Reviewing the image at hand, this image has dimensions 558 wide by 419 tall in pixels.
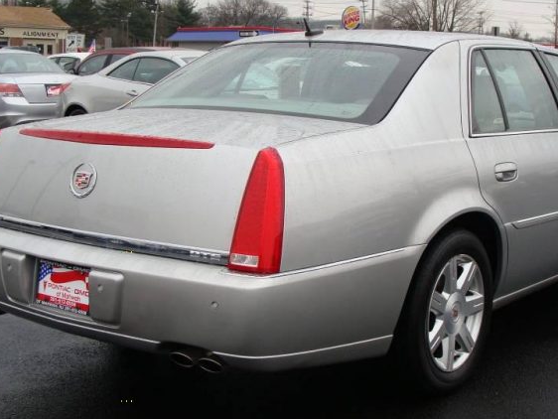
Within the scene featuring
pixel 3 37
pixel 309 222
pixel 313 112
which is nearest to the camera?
pixel 309 222

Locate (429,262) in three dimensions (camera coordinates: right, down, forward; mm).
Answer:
(620, 219, 3583)

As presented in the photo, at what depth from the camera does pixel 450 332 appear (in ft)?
12.5

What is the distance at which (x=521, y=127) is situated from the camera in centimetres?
442

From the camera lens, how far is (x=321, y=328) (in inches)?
125

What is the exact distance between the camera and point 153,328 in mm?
3126

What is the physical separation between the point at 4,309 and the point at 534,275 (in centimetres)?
257

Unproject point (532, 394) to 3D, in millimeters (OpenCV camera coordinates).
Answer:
(1132, 827, 3861)

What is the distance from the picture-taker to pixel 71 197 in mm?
3410

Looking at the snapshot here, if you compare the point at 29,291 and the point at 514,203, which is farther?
the point at 514,203

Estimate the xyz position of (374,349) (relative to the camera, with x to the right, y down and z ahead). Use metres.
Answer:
(0.38, 0.55, 3.42)

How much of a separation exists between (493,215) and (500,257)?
0.83 ft

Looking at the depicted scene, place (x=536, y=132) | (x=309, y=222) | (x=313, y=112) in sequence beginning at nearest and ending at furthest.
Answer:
(x=309, y=222), (x=313, y=112), (x=536, y=132)

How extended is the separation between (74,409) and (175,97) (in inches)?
61.2

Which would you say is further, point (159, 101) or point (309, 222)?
point (159, 101)

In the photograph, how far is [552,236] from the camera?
4.47 m

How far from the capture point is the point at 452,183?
372 centimetres

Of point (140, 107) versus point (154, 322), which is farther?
point (140, 107)

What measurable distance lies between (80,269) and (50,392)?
0.87 m

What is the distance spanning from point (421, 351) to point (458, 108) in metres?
1.14

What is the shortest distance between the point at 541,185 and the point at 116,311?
2.27 m

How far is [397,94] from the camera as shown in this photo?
12.4 feet

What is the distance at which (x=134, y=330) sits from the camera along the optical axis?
3172mm
